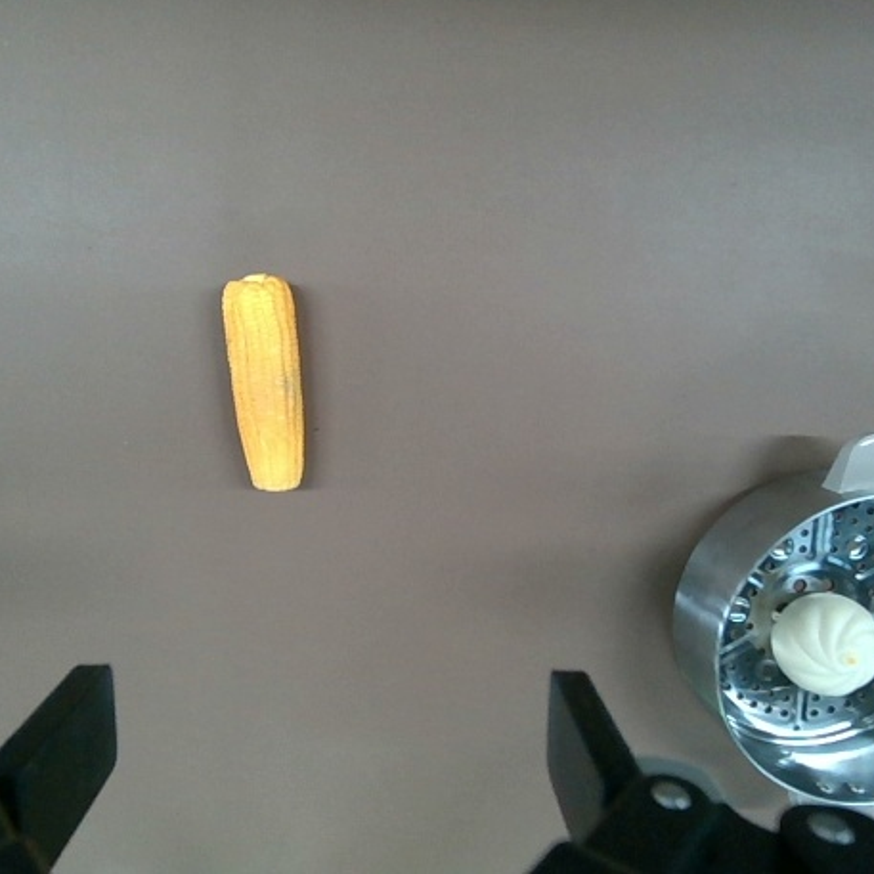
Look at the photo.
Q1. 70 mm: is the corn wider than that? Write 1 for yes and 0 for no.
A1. 0

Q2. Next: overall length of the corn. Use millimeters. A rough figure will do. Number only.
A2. 155

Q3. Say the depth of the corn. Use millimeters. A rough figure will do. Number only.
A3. 506

